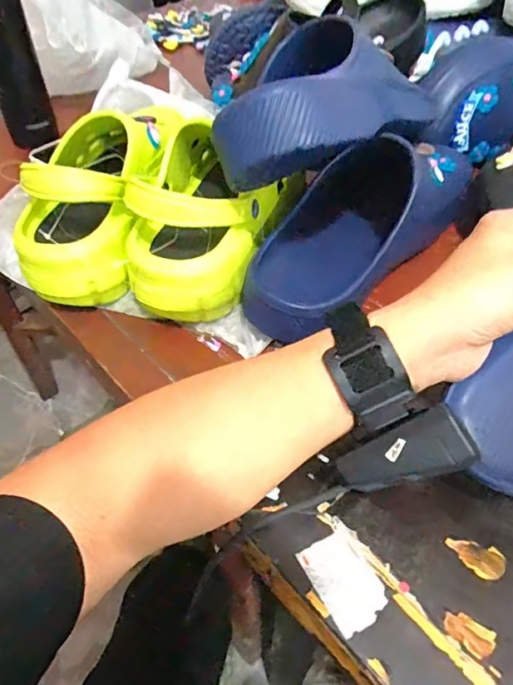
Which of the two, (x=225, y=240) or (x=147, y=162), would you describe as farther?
(x=147, y=162)

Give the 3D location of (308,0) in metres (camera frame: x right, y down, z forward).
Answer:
(0.061, -0.409, 0.588)

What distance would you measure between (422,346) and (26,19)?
632mm

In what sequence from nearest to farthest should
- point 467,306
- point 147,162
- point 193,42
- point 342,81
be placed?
point 467,306, point 342,81, point 147,162, point 193,42

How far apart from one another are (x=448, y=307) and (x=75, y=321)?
0.322m

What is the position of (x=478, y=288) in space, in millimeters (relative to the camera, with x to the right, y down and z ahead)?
(114, -27, 252)

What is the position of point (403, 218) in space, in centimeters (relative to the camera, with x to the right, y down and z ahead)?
(11.7, -9.8, 39.0)

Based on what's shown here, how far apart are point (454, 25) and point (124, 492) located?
2.162 feet

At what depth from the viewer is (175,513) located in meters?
0.279

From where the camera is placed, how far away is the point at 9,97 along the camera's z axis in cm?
62.9

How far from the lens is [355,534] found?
0.289 metres

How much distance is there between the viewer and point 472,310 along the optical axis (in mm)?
252

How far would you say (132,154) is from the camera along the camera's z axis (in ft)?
1.372

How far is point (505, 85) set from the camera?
0.519 metres

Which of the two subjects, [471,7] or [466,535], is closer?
[466,535]

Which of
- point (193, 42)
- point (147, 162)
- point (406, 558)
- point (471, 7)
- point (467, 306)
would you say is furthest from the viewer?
point (193, 42)

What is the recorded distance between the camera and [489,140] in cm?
54.9

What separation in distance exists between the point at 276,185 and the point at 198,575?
470 mm

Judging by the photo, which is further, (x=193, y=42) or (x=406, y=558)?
(x=193, y=42)

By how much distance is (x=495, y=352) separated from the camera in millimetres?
291

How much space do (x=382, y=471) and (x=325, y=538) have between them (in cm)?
6.1

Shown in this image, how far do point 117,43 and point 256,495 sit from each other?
76.4cm

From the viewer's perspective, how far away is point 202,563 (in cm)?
58.7
